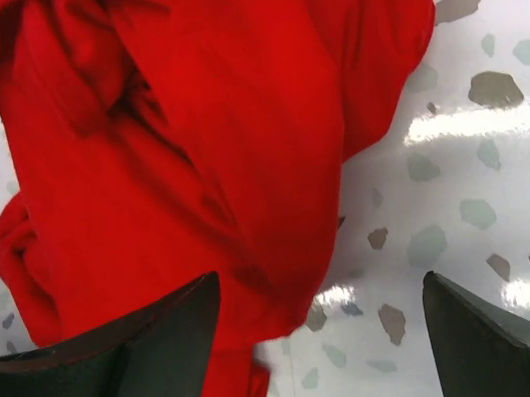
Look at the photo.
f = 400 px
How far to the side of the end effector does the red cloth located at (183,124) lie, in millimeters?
40 to the left

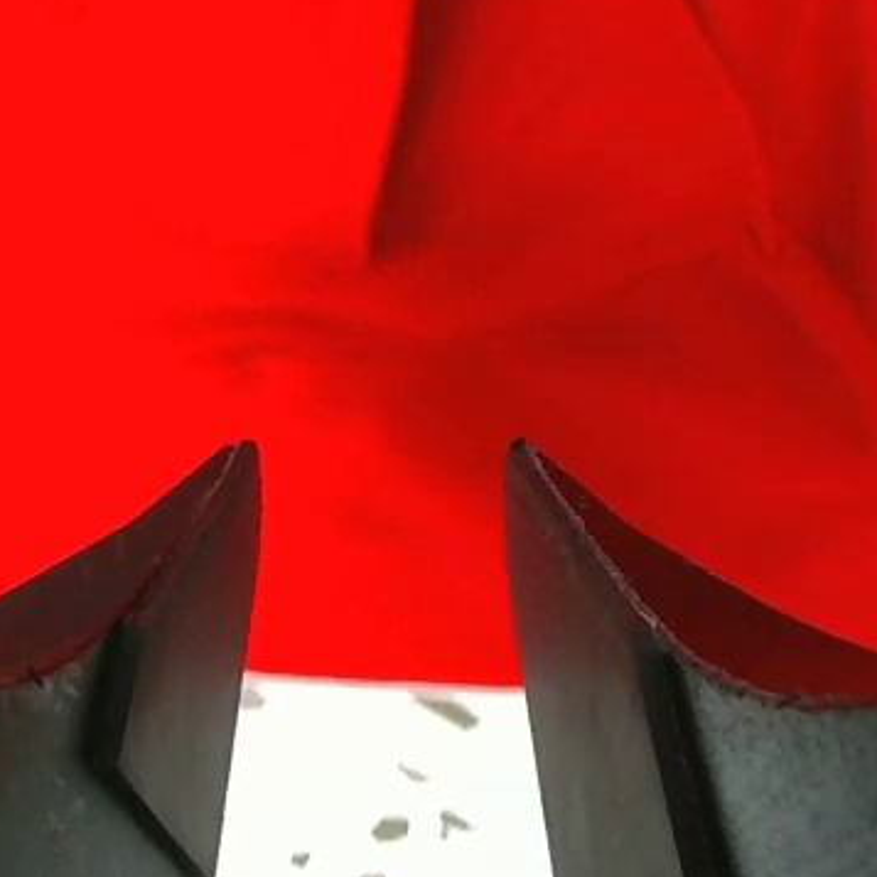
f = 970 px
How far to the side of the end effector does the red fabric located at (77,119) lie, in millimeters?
57 to the left

